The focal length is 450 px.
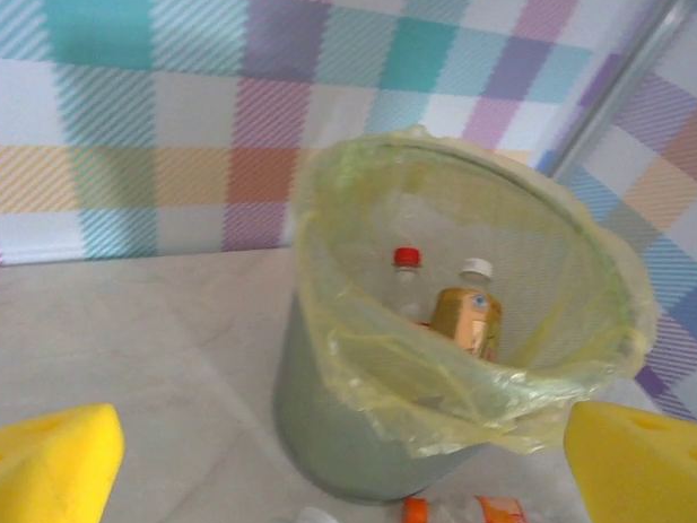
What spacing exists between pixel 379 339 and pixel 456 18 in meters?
0.45

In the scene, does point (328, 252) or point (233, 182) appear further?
point (233, 182)

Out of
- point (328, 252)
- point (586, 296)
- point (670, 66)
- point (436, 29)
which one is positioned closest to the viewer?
point (328, 252)

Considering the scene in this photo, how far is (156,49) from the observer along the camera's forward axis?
424mm

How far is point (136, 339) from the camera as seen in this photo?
503 mm

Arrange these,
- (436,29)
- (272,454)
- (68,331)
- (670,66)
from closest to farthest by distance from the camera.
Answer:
1. (272,454)
2. (68,331)
3. (436,29)
4. (670,66)

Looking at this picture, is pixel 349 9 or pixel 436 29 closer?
pixel 349 9

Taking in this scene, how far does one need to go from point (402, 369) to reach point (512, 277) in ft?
0.76

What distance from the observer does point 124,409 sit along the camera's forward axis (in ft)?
1.46

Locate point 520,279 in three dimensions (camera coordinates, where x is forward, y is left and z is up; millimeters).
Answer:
(439, -169, -18)

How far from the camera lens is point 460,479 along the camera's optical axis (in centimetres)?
49.2

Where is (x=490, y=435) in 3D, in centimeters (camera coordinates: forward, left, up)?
(27.3, -8.7, -10.7)

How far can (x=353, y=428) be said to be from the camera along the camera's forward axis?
0.35 meters

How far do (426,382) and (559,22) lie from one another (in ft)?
1.88

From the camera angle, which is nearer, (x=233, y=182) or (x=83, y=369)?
(x=83, y=369)

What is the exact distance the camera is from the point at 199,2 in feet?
1.34

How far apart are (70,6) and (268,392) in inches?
16.51

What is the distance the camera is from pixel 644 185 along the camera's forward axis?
716mm

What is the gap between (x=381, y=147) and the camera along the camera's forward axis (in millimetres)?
402

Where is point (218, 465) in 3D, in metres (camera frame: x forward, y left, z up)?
(0.434, 0.128, -0.202)

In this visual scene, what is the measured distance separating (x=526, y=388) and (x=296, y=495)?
0.963 feet

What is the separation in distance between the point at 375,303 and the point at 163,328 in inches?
14.28

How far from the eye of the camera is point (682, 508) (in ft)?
0.21
